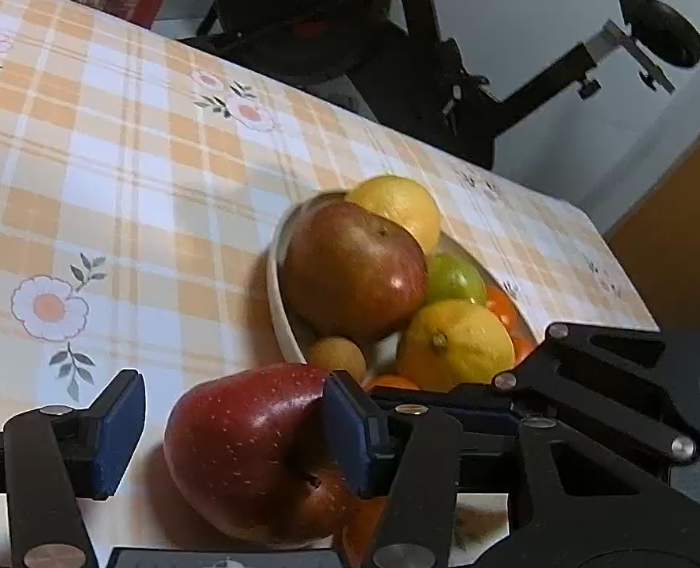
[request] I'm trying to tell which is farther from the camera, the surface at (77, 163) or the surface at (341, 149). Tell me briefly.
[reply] The surface at (341, 149), I'd say.
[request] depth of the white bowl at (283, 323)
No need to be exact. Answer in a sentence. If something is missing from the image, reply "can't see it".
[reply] It's 241 mm away.
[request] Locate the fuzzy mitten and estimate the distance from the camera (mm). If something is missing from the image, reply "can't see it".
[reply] can't see it
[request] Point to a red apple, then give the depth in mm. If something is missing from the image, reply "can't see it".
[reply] (242, 446), 151 mm
